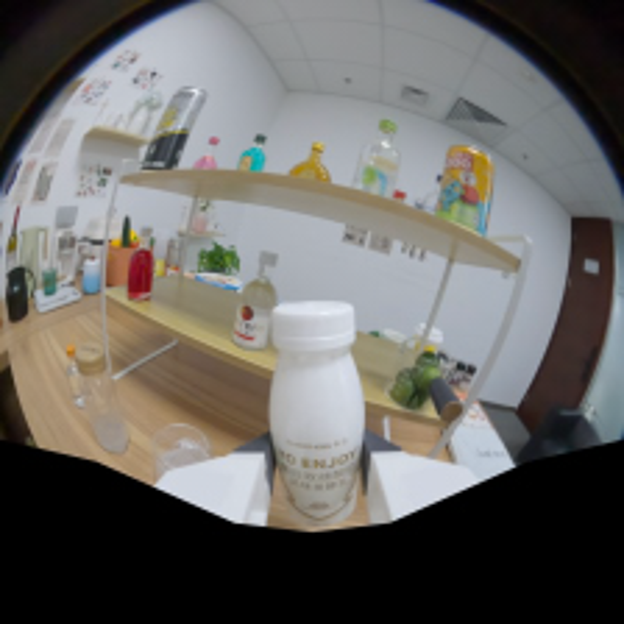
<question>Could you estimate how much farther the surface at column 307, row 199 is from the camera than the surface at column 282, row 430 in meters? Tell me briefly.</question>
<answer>0.121 metres farther.</answer>
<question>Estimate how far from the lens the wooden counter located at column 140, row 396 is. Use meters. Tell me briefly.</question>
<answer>0.301 metres, roughly.</answer>
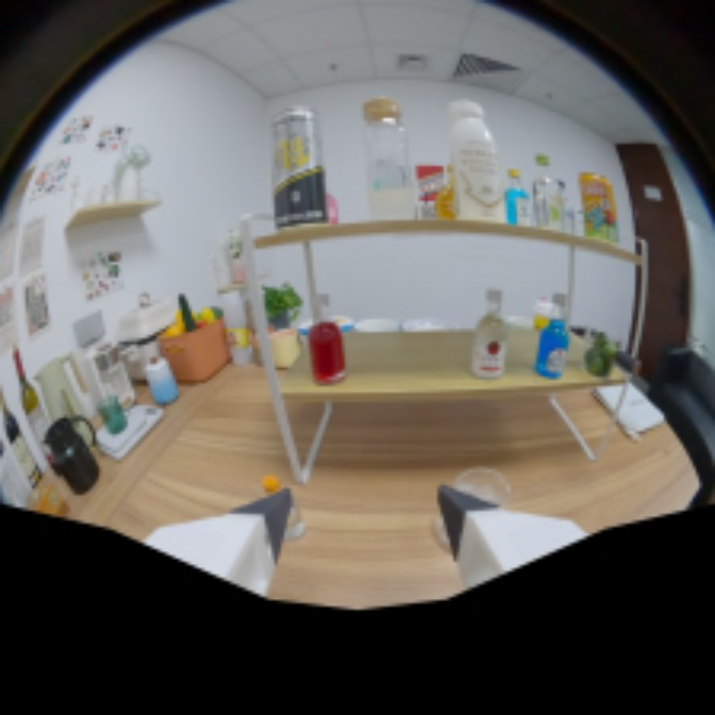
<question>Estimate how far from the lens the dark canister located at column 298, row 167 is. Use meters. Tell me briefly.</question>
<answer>0.216 metres, roughly.</answer>
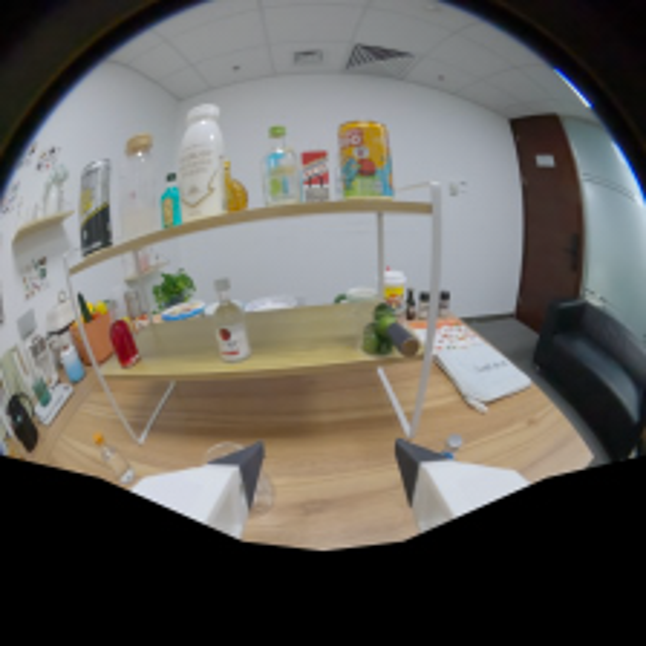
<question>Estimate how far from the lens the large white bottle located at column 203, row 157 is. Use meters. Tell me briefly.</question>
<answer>0.192 metres, roughly.</answer>
